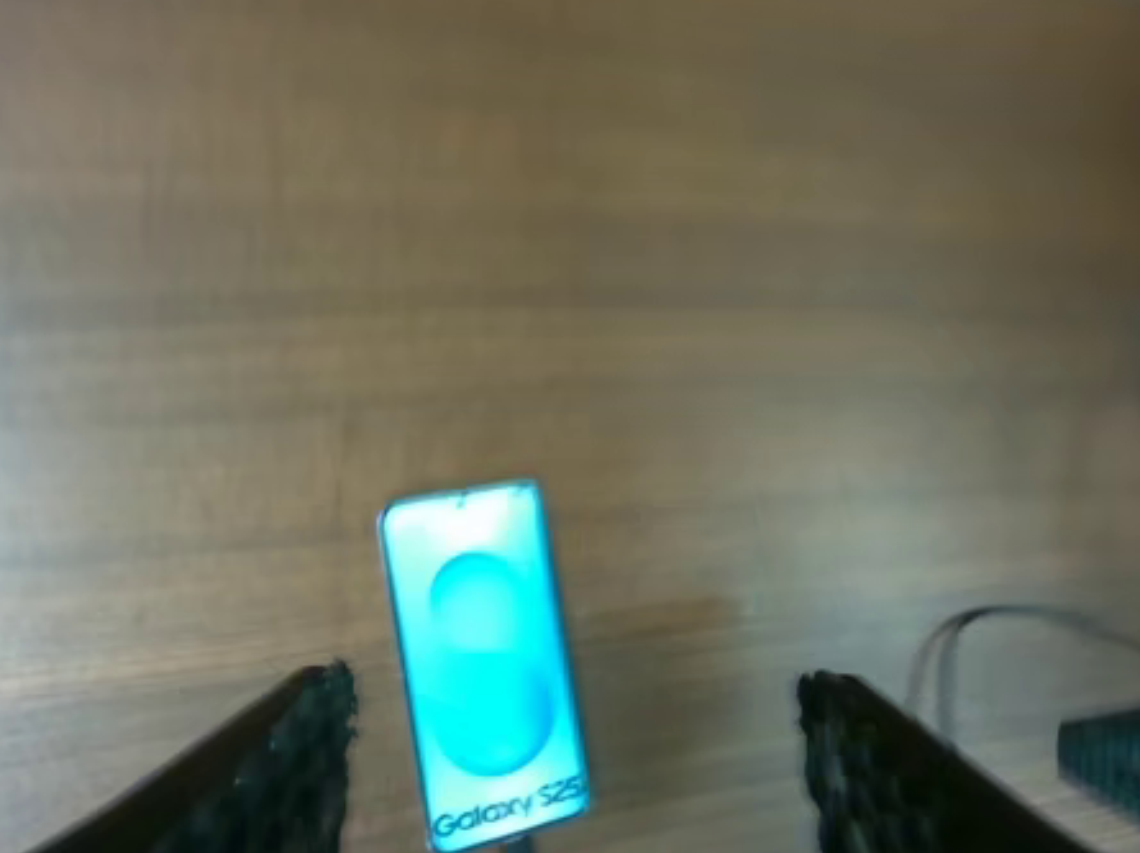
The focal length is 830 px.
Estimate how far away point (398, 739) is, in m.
0.340
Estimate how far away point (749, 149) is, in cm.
44.2
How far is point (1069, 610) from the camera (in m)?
0.472
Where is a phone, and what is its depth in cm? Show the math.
Pixel: (462, 536)
Opposite edges: (405, 679), (567, 653)
Apparent span = √((567 - 405)² + (679 - 653)²) = 164 px
Real span ≈ 6.9 cm
Depth = focal length · real span / apparent span = 830 · 6.9 / 164 = 34.9 cm
